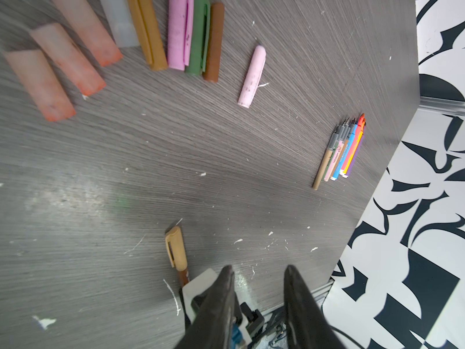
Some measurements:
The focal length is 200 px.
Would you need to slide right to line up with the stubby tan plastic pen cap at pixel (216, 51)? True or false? False.
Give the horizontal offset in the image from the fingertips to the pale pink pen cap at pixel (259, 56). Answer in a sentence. Seen from the wrist camera, the pale pink pen cap at pixel (259, 56) is offset from the fingertips by 0.4 cm to the right.
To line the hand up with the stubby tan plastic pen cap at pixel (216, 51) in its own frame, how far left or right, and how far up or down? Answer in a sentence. To center the stubby tan plastic pen cap at pixel (216, 51) on the tool axis, the gripper moves 3.4 cm to the left and 9.6 cm up.
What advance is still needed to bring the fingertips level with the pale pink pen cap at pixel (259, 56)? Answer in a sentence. The gripper's remaining advance to be level with the pale pink pen cap at pixel (259, 56) is 16.8 cm.
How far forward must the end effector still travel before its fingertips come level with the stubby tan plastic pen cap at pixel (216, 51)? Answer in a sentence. The forward distance from the fingertips along the gripper's pointing direction to the stubby tan plastic pen cap at pixel (216, 51) is 13.3 cm.
